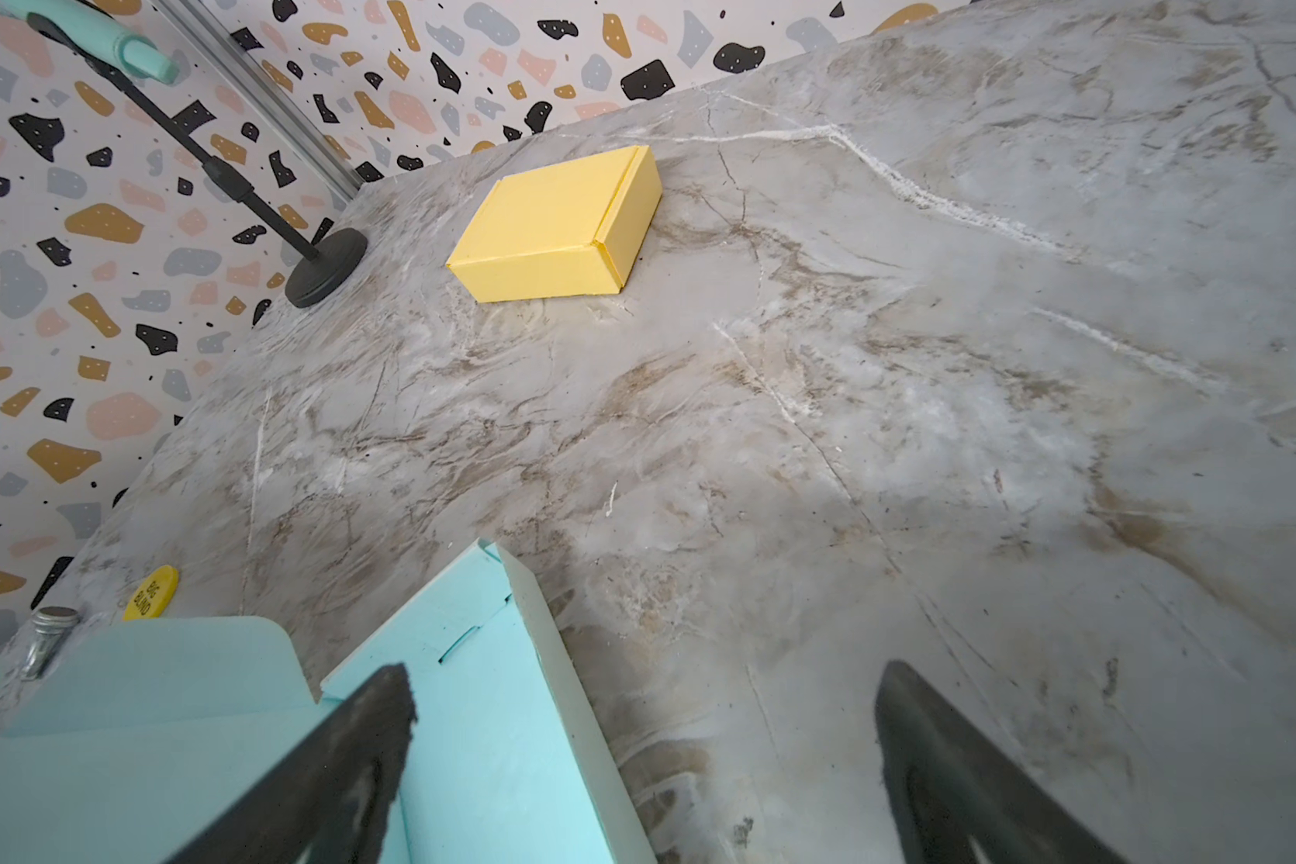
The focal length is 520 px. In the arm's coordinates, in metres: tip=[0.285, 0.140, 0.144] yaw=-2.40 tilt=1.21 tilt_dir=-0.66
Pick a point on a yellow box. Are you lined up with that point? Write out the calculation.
Yellow box: at (554, 235)
Where the gripper would land if lowered straight down: (796, 775)
Error right in the picture ≈ -0.100 m
Error up in the picture ≈ 0.301 m
Picture right, in the arm's axes = (cos(yaw), sin(yaw)) = (cos(-2.40), sin(-2.40)) = (-0.737, -0.675)
Picture up, in the arm's axes = (-sin(yaw), cos(yaw)) = (0.675, -0.737)
Move = error right · picture right + error up · picture up = -0.100 · (-0.737, -0.675) + 0.301 · (0.675, -0.737) = (0.277, -0.154) m
Goal = tip + move = (0.285, 0.140) + (0.277, -0.154) = (0.562, -0.014) m
Length of the move = √(0.277² + (-0.154)²) = 0.317 m
Lined up (within 0.02 m)? 0.317 ≥ 0.02, so no
